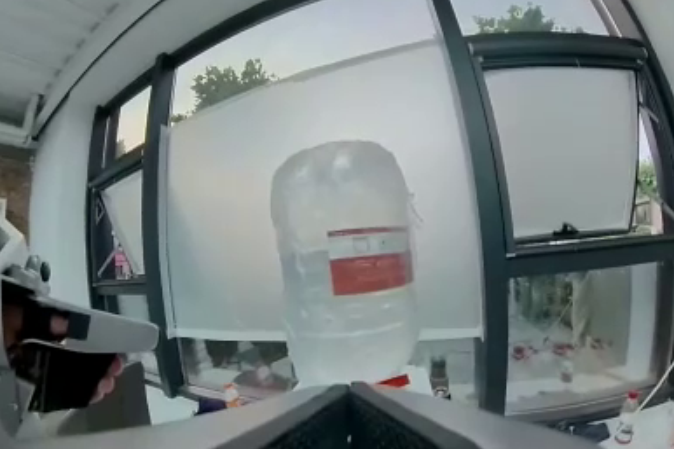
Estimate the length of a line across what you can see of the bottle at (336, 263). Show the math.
True span: about 21.2 cm
Endpoints: (282, 267), (412, 258)
Span in pixels = sqrt((412 - 282)^2 + (267 - 258)^2) = 130 px
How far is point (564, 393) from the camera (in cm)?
82.8
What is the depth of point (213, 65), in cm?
128.1
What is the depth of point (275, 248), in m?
1.14
